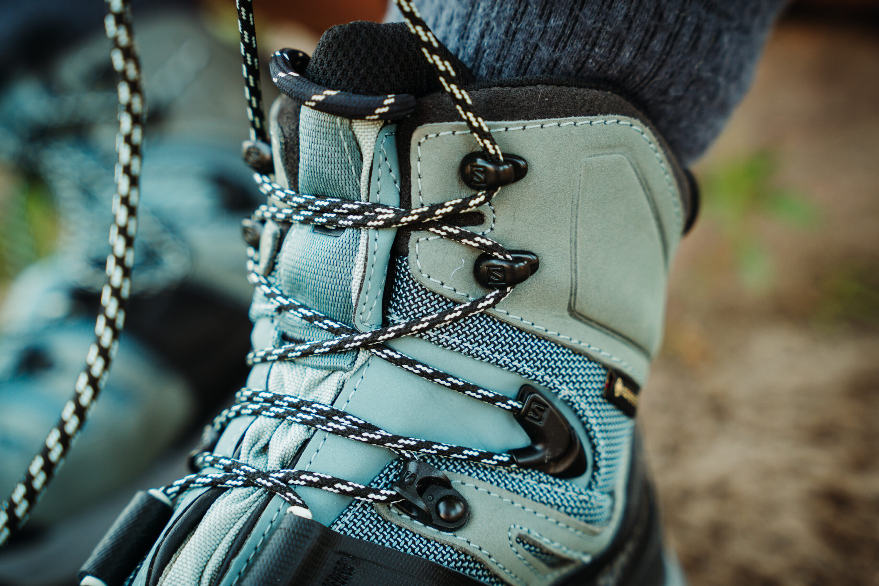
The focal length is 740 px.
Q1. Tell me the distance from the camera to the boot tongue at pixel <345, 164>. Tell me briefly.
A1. Roughly 0.219 m from the viewpoint.

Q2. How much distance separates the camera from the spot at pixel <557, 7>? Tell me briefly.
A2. The camera is 0.226 m from the spot at pixel <557, 7>.

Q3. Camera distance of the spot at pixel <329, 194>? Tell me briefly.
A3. Estimated at 0.225 m.

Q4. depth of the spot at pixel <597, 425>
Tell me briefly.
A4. I'd estimate 0.248 m.

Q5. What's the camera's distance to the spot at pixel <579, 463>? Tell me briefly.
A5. It's roughly 0.243 m from the lens.

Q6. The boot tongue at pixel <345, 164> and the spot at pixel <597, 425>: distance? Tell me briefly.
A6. About 0.119 m.

